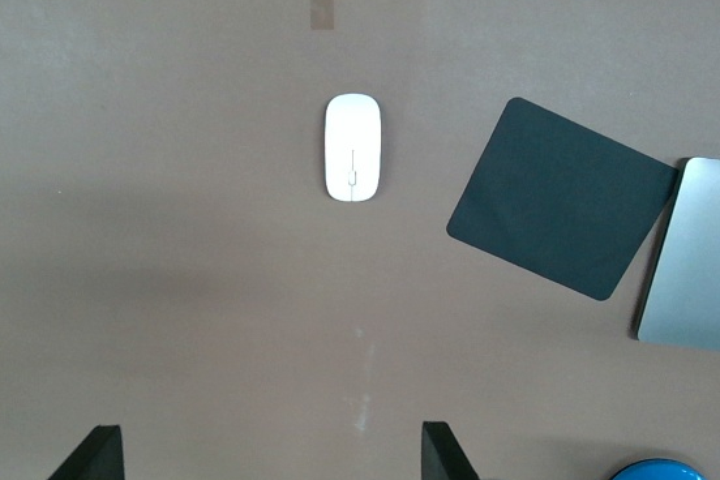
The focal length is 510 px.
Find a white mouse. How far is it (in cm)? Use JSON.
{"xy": [352, 115], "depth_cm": 52.0}
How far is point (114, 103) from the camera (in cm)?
54.2
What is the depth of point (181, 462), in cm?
64.5
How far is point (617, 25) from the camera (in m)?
0.506
